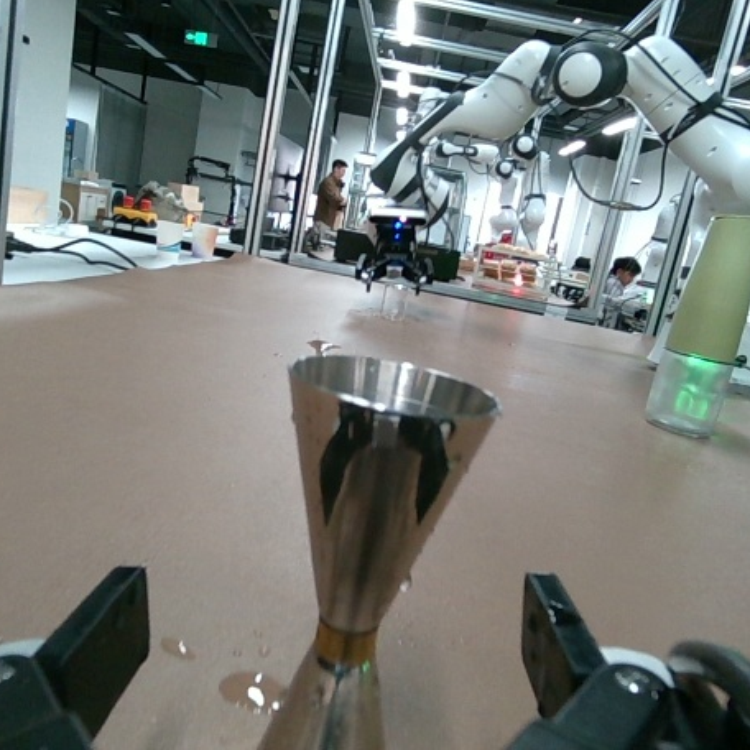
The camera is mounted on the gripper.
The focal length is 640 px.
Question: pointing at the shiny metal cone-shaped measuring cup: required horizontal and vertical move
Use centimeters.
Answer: 1.3 cm right / 5.2 cm up

